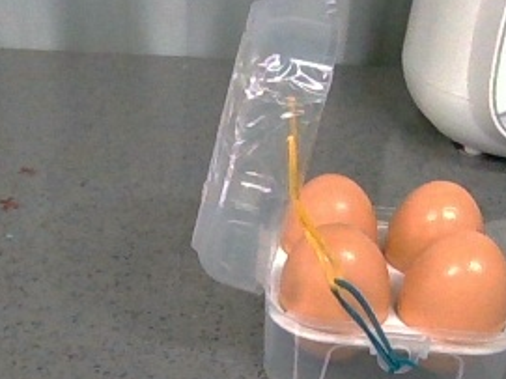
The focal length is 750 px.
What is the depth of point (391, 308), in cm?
28.2
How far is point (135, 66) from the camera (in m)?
0.703
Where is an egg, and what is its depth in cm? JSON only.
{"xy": [458, 286], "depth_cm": 26.4}
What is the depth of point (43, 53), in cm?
72.3
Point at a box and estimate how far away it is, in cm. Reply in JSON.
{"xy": [288, 53], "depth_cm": 22.5}
